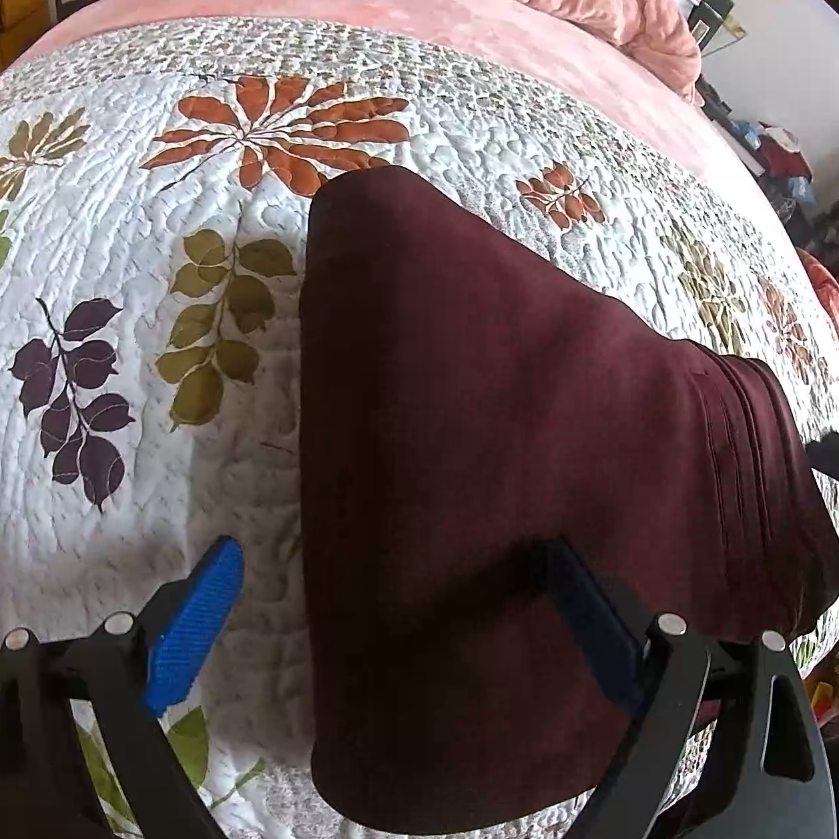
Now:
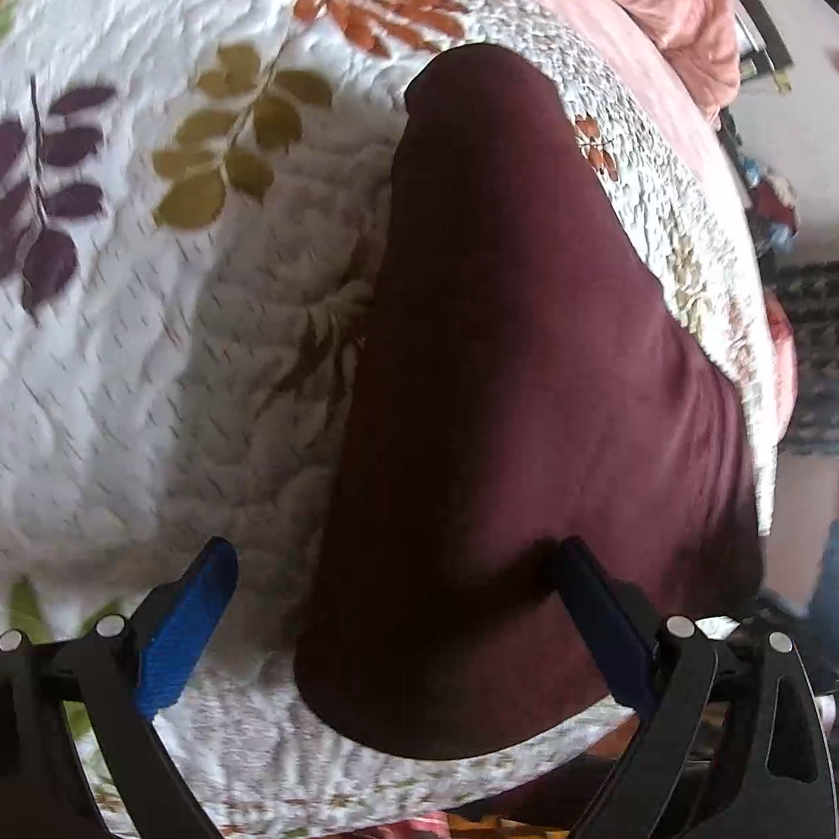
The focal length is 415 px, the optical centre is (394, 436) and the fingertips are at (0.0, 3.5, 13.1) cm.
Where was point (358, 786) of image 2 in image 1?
out of view
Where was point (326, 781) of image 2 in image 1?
out of view
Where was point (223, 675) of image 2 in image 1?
[290, 763]
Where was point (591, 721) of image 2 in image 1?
[685, 770]
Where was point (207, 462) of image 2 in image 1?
[253, 601]
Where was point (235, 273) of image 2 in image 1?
[244, 451]
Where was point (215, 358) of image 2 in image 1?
[242, 520]
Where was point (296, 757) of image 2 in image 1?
[361, 829]
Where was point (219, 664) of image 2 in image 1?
[285, 753]
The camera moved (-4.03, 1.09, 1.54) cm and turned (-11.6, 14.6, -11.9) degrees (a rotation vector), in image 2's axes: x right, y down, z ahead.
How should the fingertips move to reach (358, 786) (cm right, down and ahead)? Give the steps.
Match in image 1: out of view, so can't triangulate
Depth ≈ 12.5 cm
Right of the camera ≈ -1.5 cm
Down from the camera ≈ 14.4 cm
Offset = (right, down, depth) - fingertips = (-1.5, 14.4, 12.5) - (0.0, 3.5, 13.1) = (-1.5, 10.9, -0.6) cm
Would closing now pinch that exact spot? no
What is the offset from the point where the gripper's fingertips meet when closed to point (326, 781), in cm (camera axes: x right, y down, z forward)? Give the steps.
Match in image 1: out of view, so can't triangulate
Depth ≈ 11.8 cm
Right of the camera ≈ -2.7 cm
Down from the camera ≈ 13.5 cm
Offset = (right, down, depth) - fingertips = (-2.7, 13.5, 11.8) - (0.0, 3.5, 13.1) = (-2.7, 10.0, -1.3) cm
Would closing now pinch that exact spot? no
